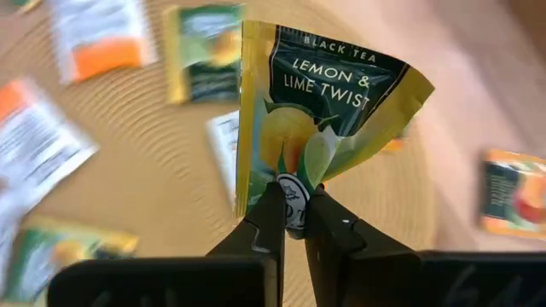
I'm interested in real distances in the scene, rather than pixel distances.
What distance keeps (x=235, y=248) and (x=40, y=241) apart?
0.21 metres

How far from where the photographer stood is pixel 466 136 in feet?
0.74

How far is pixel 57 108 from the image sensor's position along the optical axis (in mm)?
207

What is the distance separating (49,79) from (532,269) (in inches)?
10.85

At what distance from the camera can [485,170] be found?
0.22m

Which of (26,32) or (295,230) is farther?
(26,32)

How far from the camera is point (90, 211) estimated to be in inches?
7.85

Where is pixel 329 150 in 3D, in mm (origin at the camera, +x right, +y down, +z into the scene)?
(20, -1, 97)

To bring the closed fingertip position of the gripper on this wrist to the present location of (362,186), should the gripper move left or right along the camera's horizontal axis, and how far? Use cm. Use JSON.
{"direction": "right", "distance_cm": 5.9}

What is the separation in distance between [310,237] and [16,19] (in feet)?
0.92

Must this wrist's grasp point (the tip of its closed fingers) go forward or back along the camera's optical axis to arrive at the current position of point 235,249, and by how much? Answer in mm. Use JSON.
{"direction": "back", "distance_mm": 49}

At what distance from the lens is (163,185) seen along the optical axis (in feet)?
0.67

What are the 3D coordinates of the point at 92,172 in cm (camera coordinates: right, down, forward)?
(-13.2, 1.5, 20.3)

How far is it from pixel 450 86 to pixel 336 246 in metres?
0.23

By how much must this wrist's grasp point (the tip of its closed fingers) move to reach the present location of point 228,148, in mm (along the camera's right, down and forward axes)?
(-43, -21, 98)

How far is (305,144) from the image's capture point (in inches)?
3.86

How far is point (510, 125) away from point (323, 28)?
17.5 centimetres

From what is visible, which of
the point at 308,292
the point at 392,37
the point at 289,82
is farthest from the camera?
the point at 392,37

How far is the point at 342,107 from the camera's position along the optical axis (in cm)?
9.3

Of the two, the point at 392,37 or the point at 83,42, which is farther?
the point at 392,37

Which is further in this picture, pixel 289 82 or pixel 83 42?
pixel 83 42

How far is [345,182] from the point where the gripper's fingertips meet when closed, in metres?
0.11

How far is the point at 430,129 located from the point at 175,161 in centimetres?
20.3

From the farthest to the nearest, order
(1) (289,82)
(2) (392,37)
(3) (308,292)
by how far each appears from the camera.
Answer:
1. (2) (392,37)
2. (3) (308,292)
3. (1) (289,82)

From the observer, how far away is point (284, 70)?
0.09 meters

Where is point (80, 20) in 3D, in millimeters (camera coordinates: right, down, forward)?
(-149, -102, 214)

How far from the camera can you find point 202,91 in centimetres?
21.3
